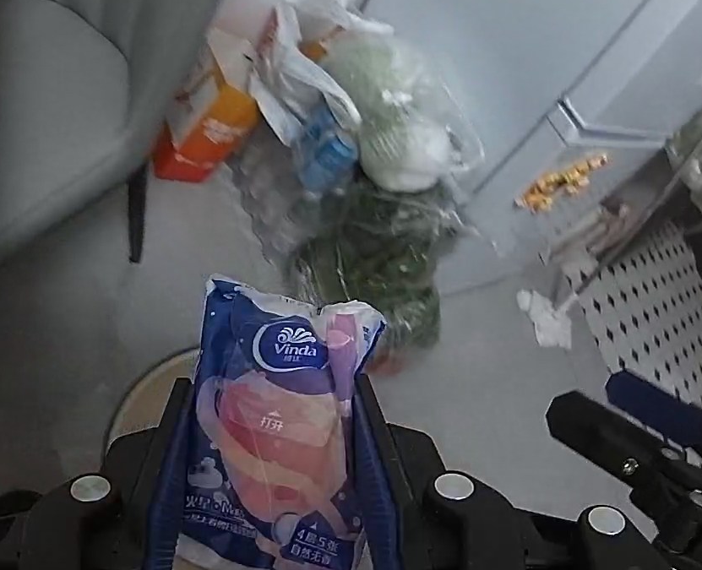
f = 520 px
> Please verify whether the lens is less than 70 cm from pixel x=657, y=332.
no
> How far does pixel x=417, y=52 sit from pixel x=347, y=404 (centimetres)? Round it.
81 cm
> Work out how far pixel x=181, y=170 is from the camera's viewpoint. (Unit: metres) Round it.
0.99 m
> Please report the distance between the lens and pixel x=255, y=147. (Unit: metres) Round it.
0.99 m
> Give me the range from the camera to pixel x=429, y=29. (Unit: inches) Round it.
34 in
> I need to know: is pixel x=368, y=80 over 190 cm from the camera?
no
